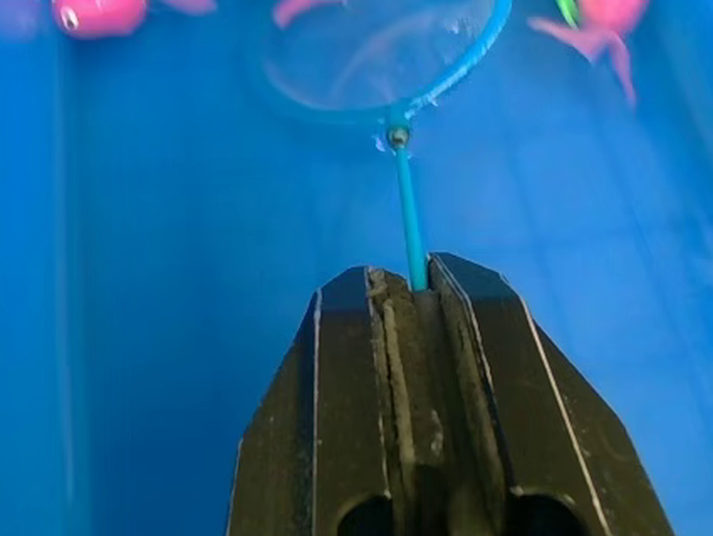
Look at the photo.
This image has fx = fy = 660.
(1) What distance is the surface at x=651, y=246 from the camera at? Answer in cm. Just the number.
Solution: 16.8
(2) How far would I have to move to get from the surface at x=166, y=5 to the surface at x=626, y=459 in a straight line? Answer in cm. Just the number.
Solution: 16.7
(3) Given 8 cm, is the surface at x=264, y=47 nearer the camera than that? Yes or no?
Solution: no
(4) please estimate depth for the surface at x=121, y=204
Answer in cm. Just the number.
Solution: 15.9
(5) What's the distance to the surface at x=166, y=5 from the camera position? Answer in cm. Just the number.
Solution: 17.8
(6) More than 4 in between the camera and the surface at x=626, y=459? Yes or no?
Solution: no
